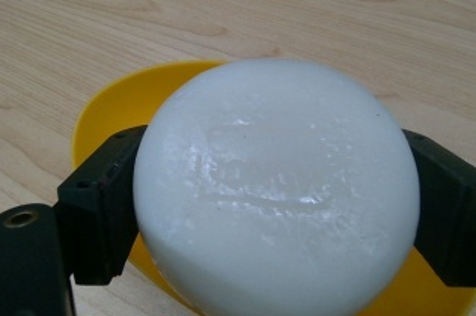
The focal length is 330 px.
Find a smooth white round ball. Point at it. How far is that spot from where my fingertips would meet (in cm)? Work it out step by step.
Where the fingertips would meet: at (263, 154), depth: about 11.2 cm
Smooth white round ball: at (276, 191), depth: about 6.8 cm
Ahead = object depth - fingertip depth = 6.8 - 11.2 = -4.4 cm
Right of the fingertips: about -0.1 cm
Down from the fingertips: about 0.5 cm
Distance = sqrt(ahead^2 + right^2 + down^2) = sqrt((-4.4)^2 + (-0.1)^2 + 0.5^2) = 4.4 cm
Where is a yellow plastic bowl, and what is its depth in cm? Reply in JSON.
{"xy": [121, 109], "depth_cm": 11.9}
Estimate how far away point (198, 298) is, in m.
0.067
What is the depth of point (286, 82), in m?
0.080
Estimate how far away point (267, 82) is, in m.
0.080
